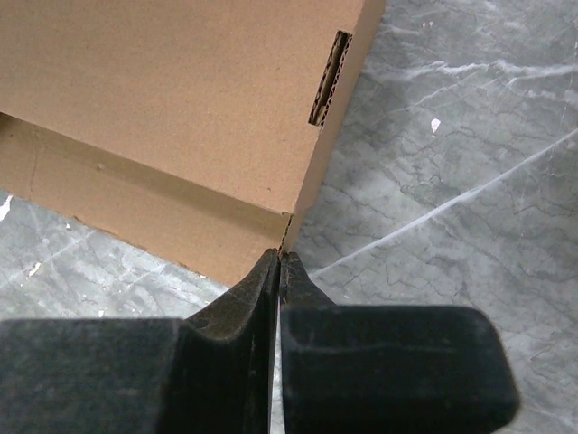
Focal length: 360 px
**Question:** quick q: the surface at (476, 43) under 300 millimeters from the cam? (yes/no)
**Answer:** Yes

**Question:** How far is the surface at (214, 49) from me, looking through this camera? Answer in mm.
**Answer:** 117 millimeters from the camera.

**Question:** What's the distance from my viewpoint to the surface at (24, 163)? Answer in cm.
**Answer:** The depth is 19.2 centimeters.

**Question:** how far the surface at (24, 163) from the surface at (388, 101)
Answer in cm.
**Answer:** It comes to 19.4 centimeters.

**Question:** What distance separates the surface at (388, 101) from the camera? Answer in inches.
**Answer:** Estimated at 6.2 inches.

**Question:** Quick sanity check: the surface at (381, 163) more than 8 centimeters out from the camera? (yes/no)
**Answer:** Yes

